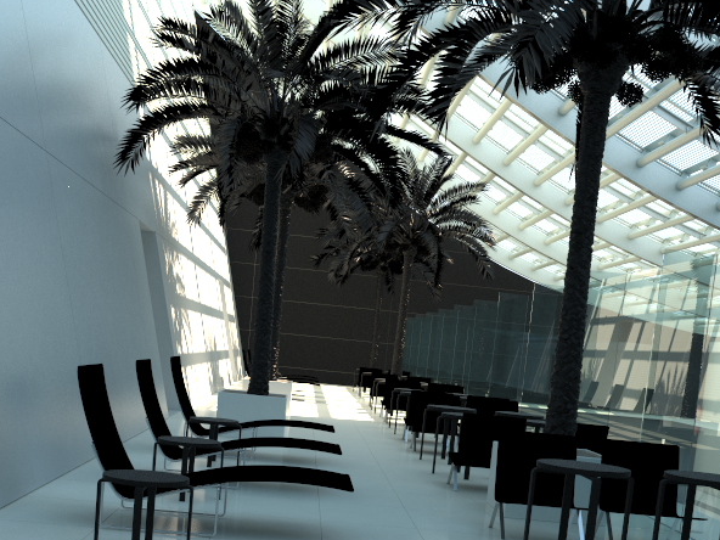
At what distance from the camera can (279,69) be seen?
15.8 metres

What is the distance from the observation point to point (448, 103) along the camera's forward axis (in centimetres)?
959

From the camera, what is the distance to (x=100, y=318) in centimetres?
1318

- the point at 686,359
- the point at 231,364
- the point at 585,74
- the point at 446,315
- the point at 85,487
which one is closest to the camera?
the point at 85,487

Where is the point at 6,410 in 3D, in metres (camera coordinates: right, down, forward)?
(-2.85, 1.12, 8.51)

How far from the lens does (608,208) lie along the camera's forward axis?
28.4 meters

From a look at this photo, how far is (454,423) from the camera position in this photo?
47.2 feet

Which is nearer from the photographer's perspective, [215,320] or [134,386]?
[134,386]

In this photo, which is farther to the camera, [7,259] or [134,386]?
[134,386]

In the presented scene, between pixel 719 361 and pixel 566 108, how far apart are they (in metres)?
13.0

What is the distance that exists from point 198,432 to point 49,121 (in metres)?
3.88

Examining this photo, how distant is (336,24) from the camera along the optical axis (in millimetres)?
10564

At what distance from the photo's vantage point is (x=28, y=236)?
33.8 feet

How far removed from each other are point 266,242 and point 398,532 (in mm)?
8276

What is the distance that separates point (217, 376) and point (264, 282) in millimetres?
12563

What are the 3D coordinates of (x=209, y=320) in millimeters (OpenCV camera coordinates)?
(-3986, 1350, 28503)

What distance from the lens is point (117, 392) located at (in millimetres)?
13472

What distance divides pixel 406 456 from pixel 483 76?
10.1 meters

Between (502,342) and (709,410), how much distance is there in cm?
887

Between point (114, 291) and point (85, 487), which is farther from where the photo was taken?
point (114, 291)

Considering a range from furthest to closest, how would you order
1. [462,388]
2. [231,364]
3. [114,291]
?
[231,364], [462,388], [114,291]

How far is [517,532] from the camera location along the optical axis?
356 inches

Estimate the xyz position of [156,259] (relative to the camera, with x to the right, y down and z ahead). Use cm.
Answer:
(-373, -16, 1990)
